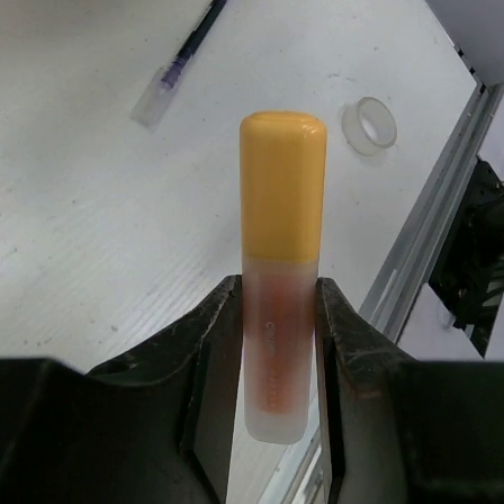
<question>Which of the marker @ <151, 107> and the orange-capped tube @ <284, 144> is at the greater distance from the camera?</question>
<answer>The marker</answer>
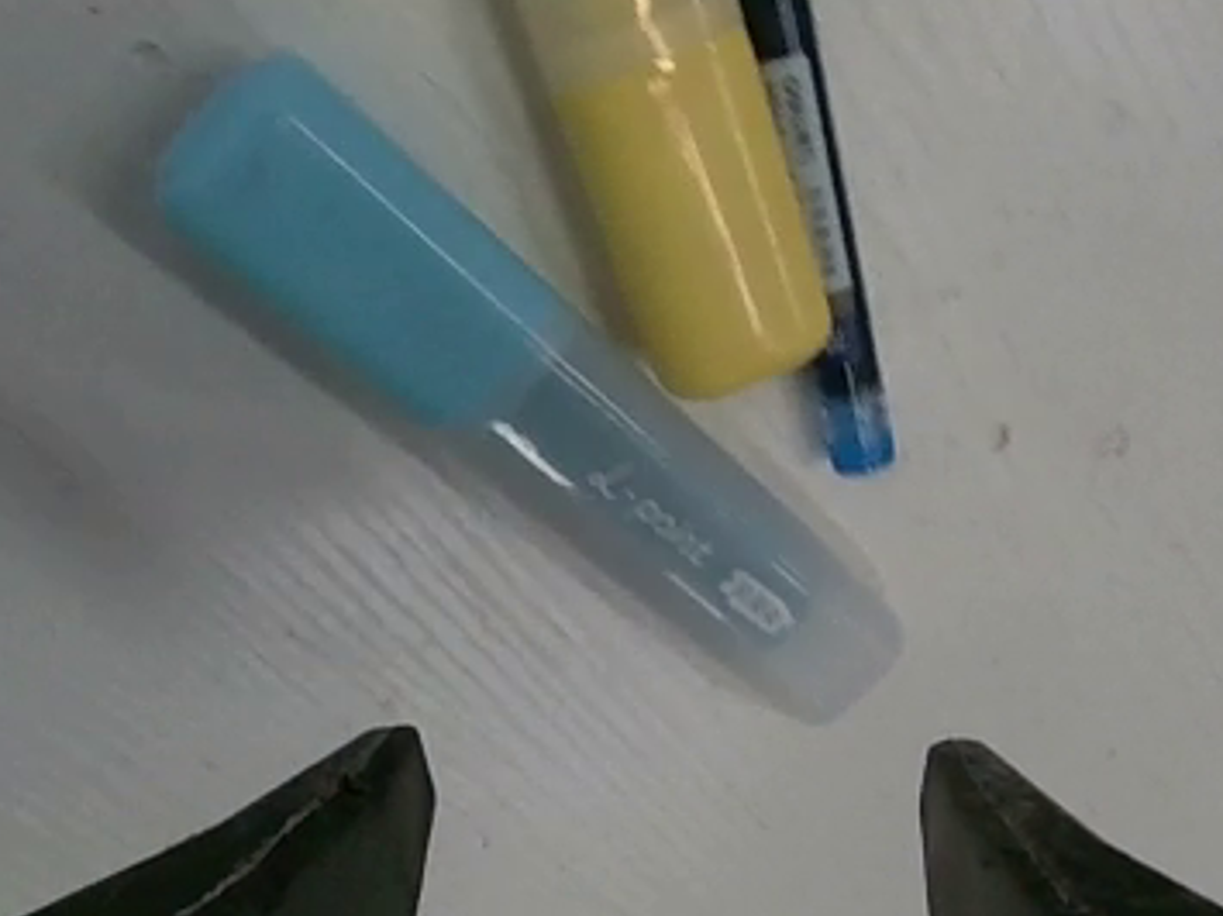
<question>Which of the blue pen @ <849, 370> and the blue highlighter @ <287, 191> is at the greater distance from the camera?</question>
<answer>The blue pen</answer>
